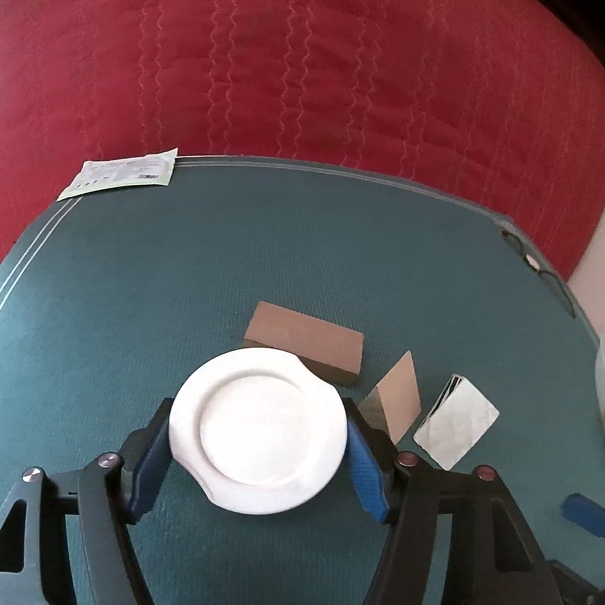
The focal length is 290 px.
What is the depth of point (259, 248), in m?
0.212
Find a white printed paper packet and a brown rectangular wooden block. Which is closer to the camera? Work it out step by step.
White printed paper packet: pixel (154, 169), depth ≈ 29.3 cm
Brown rectangular wooden block: pixel (329, 349), depth ≈ 13.9 cm
Depths: 13.9 < 29.3
Answer: brown rectangular wooden block
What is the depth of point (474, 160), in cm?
33.6
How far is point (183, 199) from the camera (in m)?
0.256
